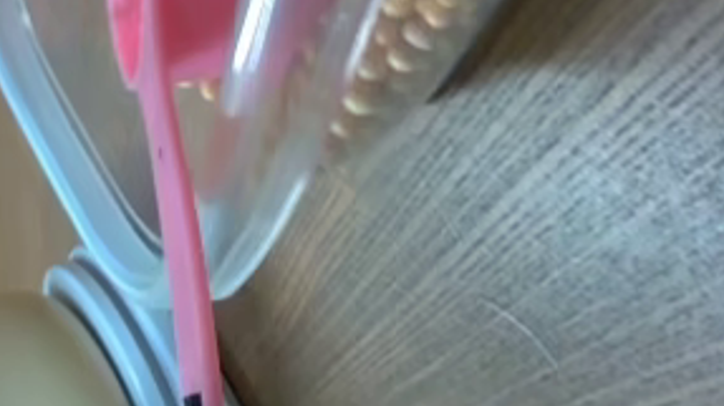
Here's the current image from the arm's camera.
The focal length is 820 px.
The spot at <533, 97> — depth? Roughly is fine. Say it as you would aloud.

Six inches

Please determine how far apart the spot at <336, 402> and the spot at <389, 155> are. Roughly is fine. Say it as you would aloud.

Four inches

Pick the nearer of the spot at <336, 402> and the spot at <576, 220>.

The spot at <576, 220>

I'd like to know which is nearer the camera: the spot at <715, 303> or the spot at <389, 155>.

The spot at <715, 303>

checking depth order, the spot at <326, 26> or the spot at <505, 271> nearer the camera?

The spot at <326, 26>

